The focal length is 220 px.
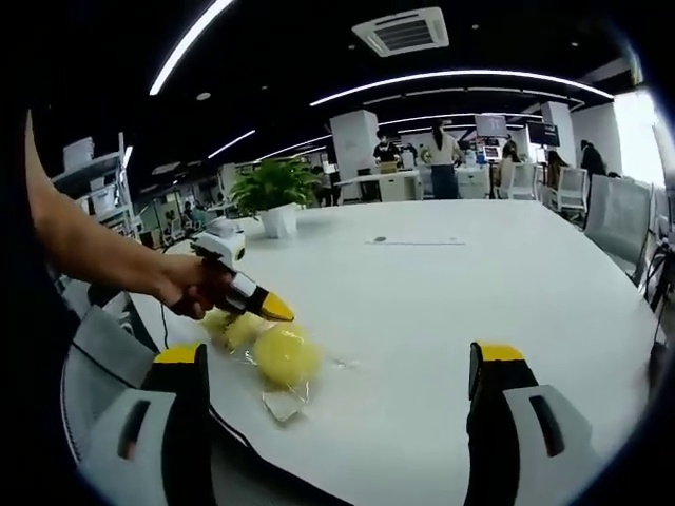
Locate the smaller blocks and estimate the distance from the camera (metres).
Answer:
(236, 329), 0.316 metres

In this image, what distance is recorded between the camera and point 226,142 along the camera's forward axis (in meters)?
4.97

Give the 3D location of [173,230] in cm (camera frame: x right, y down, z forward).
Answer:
(-460.4, -52.2, 492.1)

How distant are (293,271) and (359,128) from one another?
566.8 centimetres

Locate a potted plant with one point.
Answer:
(272,190)

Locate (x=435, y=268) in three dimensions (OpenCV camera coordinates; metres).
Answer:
(0.201, 0.040, 0.435)

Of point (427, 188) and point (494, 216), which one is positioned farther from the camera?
point (427, 188)

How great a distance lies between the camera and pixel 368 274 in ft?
1.54

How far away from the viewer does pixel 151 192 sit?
15.184 feet

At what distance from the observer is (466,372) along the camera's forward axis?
0.640ft

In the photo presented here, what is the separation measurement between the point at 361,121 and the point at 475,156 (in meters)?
2.99

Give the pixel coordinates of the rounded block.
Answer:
(285,356)

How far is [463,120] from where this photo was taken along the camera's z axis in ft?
16.38

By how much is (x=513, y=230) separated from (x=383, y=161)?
12.324 feet

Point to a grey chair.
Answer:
[100, 343]

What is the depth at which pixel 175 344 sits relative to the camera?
326 millimetres

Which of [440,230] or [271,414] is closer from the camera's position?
[271,414]

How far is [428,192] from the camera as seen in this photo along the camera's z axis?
2.95 meters

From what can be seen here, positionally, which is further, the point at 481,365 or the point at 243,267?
the point at 243,267

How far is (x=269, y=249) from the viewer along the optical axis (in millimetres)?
784

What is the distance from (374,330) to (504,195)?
263.9 centimetres
